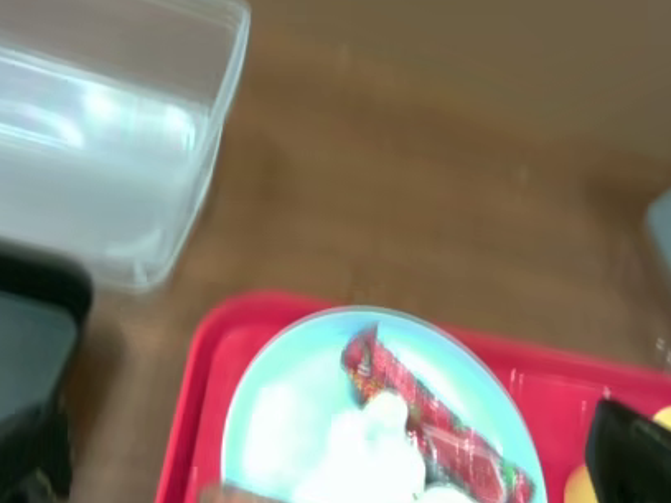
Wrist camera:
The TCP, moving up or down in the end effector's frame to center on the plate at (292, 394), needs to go 0.145 metres down.
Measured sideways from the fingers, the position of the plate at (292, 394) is 0.022 metres to the left.
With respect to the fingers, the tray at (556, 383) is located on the right.
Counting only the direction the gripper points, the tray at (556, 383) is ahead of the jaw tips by 0.222 metres.
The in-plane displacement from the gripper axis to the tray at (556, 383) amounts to 0.159 metres to the right and 0.186 metres down.
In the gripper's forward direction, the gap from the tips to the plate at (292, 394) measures 0.167 metres.
